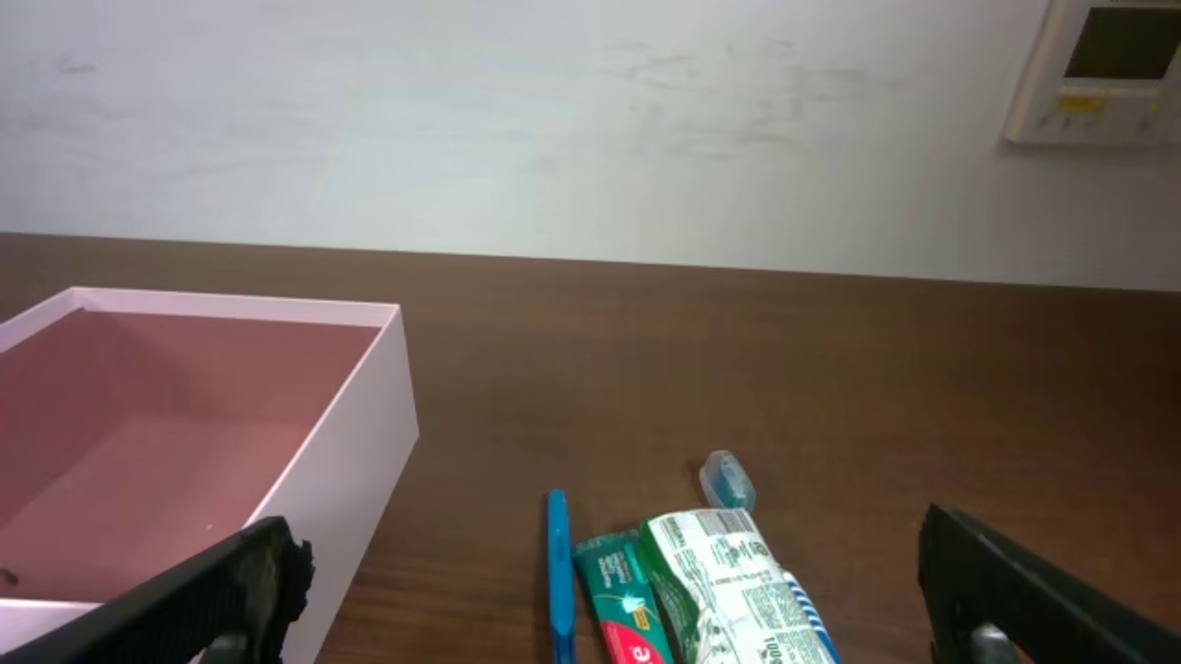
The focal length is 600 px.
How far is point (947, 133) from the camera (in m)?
0.534
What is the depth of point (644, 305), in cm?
54.2
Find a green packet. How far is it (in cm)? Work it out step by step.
Location: (613, 578)
Edge pixels: (597, 611), (652, 594)
Apparent size = √((652 - 597)² + (611 - 594)²) = 58 px
True size ≈ 2.5 cm
Depth = focal length × true size / apparent size = 600 × 2.5 / 58 = 25.9 cm
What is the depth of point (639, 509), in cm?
32.8
